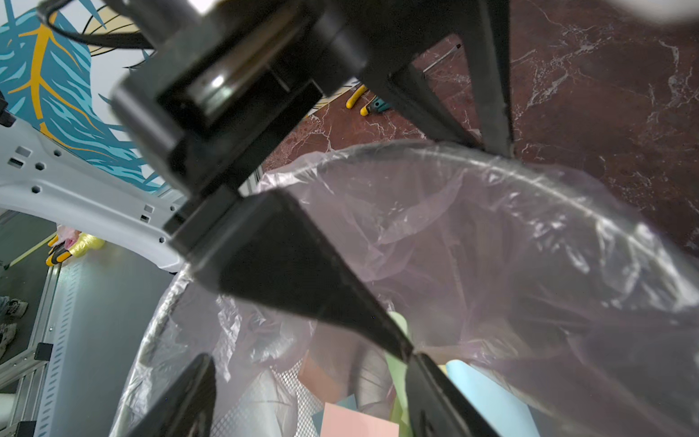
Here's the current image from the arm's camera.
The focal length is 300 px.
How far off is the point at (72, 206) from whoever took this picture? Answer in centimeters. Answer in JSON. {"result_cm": 23.7}
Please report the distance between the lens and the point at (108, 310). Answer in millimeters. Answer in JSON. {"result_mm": 542}
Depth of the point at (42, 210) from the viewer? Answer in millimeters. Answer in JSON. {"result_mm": 225}
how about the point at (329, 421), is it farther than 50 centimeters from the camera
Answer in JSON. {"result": false}
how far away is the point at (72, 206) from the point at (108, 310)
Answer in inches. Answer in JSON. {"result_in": 16.4}
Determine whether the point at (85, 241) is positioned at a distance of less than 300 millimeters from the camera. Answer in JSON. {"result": false}
